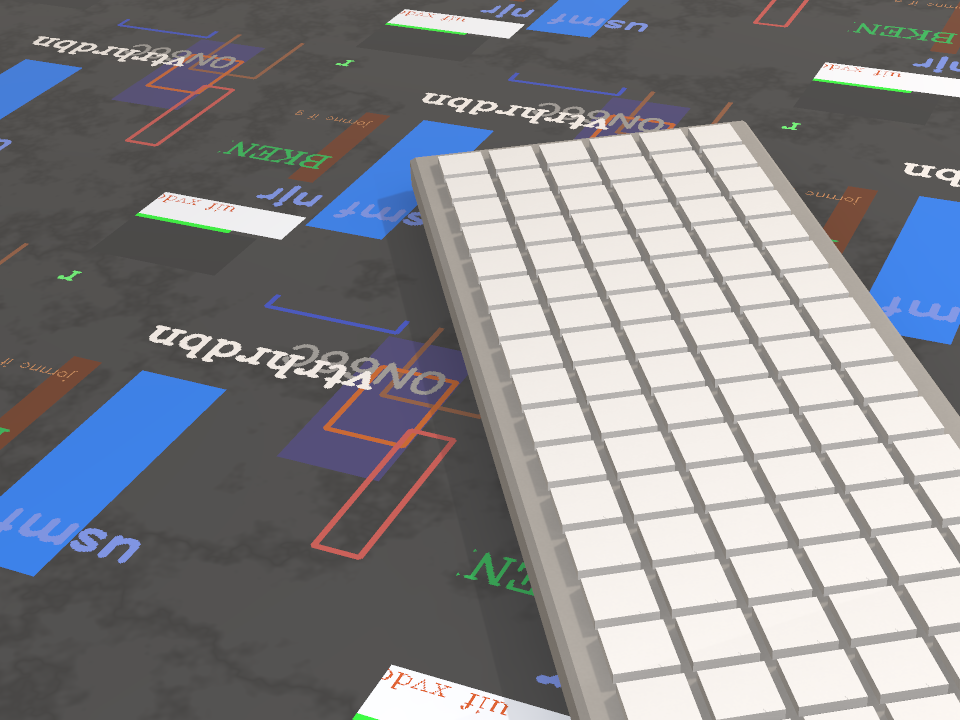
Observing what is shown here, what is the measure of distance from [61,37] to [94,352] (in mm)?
290

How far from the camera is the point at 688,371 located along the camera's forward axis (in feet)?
1.63

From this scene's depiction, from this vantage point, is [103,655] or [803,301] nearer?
[103,655]

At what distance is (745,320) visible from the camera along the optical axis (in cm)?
52.3

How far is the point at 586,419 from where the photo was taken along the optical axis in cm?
48.4

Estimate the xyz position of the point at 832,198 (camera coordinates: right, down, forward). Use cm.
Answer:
(12.9, -5.9, 62.1)

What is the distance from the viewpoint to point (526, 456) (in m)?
0.47

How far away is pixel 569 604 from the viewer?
41.7 centimetres

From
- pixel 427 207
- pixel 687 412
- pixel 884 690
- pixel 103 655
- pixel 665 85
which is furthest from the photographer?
pixel 665 85

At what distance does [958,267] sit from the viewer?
0.57 m

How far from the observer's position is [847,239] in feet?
1.95

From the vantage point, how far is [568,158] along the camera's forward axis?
0.62m

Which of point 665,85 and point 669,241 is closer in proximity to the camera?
point 669,241

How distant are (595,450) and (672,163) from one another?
7.08 inches

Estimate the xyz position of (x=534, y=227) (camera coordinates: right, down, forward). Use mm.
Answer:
(18, -45, 576)

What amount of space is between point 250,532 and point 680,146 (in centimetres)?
24.2

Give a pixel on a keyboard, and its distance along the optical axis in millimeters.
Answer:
(701, 432), 470 millimeters

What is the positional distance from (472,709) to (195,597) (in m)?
0.09
